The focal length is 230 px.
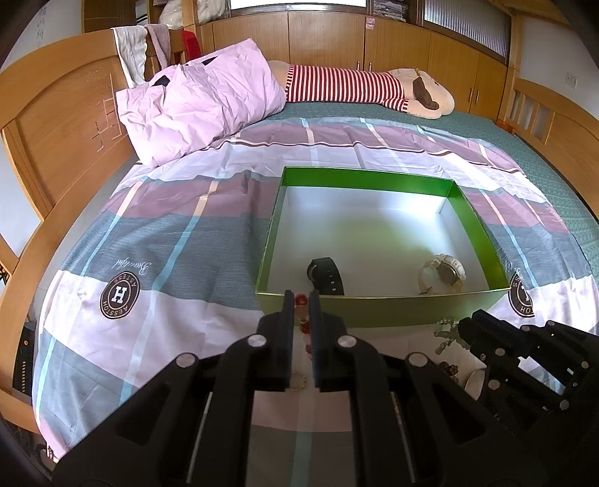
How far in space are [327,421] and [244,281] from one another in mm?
188

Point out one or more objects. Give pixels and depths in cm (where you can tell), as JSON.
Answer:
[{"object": "pale green bead string", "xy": [446, 332]}, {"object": "black watch", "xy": [327, 276], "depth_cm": 21.5}, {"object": "red bead bracelet", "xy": [301, 302]}, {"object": "white watch", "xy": [444, 274], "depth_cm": 25.3}, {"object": "bed", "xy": [169, 240], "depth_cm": 32.6}, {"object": "green box", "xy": [374, 309], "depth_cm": 19.6}]

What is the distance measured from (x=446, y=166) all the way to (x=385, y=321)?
462mm

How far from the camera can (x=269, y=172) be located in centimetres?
44.6

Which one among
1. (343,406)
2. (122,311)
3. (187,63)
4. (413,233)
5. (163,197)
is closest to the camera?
(343,406)

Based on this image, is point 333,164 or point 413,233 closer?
point 413,233

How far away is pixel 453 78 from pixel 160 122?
1.480 m

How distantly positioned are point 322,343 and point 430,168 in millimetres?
531

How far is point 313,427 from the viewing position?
0.161 meters

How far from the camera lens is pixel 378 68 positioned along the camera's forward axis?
3.002 ft

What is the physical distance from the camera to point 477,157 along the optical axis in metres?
0.535

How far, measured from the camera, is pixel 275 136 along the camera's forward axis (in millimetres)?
575

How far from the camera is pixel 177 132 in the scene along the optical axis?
0.494 m

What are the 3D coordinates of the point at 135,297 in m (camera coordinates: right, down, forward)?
(-0.227, 0.082, 0.253)

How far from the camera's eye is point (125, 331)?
218 millimetres

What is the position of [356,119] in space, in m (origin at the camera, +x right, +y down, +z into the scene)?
(0.184, -0.386, 0.662)

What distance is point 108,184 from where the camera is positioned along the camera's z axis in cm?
44.5

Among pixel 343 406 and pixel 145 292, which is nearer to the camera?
pixel 343 406
